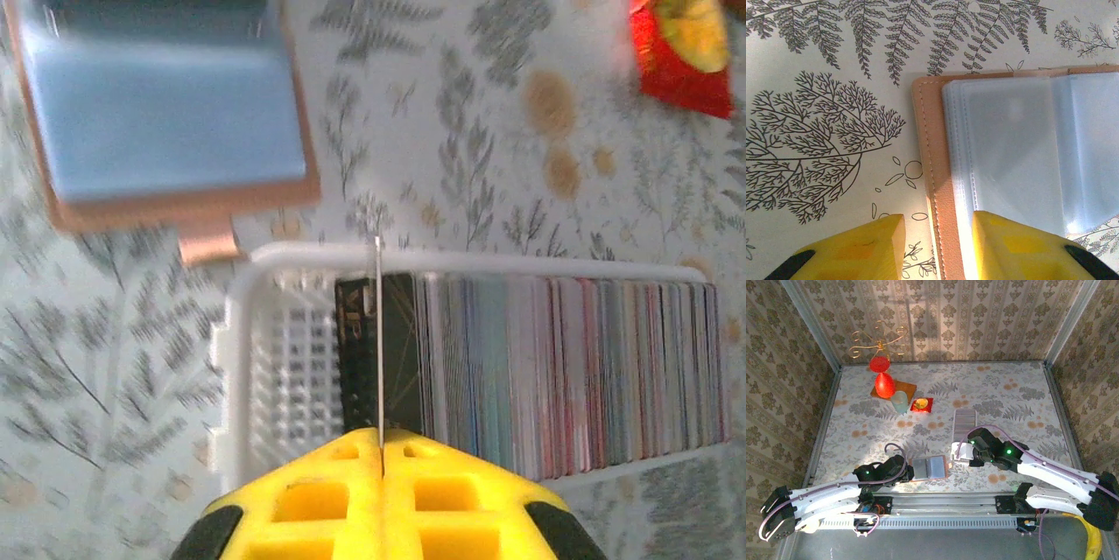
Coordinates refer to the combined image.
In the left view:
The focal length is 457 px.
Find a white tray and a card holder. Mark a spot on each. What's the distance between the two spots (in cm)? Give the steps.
White tray: at (245, 350), depth: about 19.1 cm
Card holder: at (162, 105), depth: about 17.6 cm
Offset across the image: about 10.2 cm
Depth offset = 19.1 - 17.6 = 1.5 cm
Total distance = sqrt(offset across the image^2 + depth offset^2) = sqrt(10.2^2 + 1.5^2) = 10.3 cm
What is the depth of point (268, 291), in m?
0.20
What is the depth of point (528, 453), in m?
0.18
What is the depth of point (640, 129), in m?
0.30
